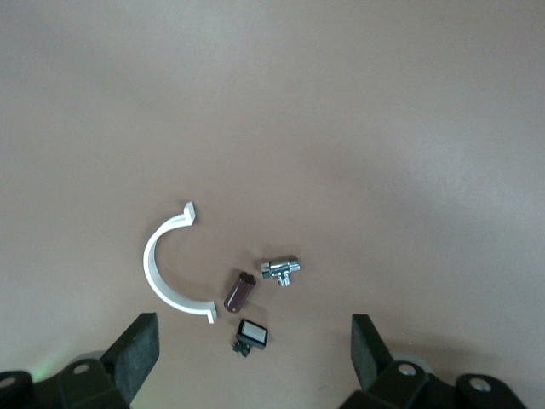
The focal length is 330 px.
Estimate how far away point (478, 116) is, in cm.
43.0
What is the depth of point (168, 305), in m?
0.551
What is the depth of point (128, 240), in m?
0.514
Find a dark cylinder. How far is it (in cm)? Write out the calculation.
Position in the image: (233, 302)
Edge pixels: (229, 310), (250, 274)
Apparent size = √((250 − 229)² + (310 − 274)²) = 42 px
Physical size ≈ 6.6 cm
Depth = focal length × physical size ÷ apparent size = 330 × 6.6 ÷ 42 = 51.9 cm
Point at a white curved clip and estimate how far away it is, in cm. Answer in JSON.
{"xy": [167, 294], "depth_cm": 52.5}
